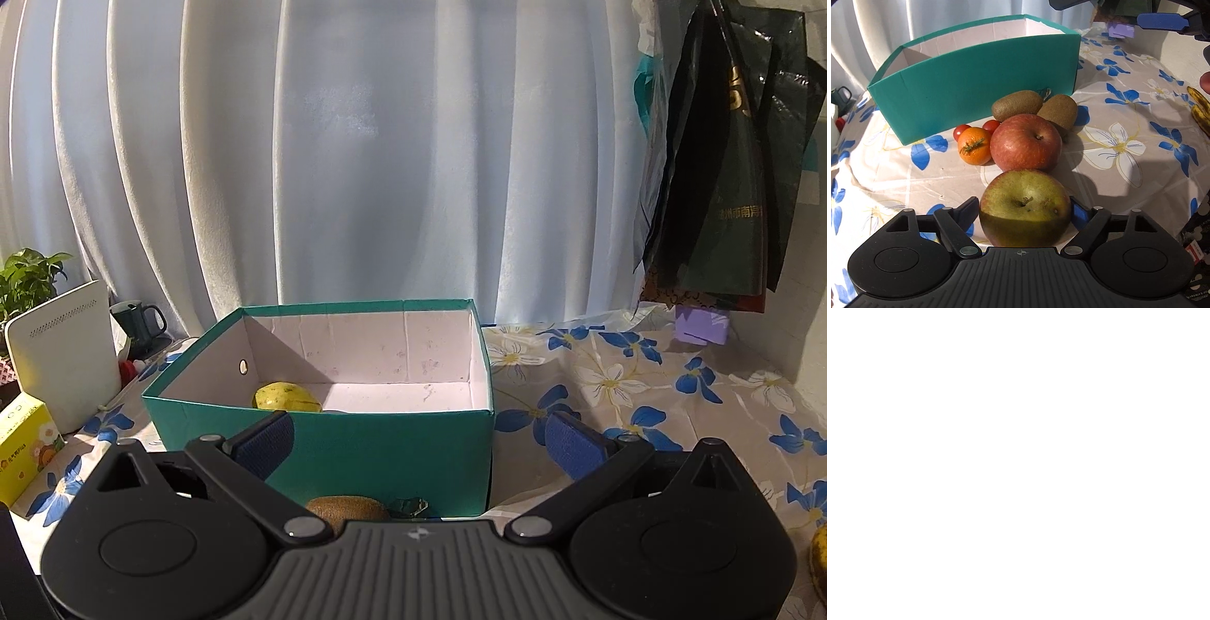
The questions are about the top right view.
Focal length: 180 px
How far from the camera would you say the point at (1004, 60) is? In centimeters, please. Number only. 18.6
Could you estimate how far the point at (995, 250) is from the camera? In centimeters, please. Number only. 6.1
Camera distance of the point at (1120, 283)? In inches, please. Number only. 1.5
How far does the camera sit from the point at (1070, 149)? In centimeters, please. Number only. 20.7
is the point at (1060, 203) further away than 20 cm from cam no
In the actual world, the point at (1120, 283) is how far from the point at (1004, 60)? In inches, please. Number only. 8.6
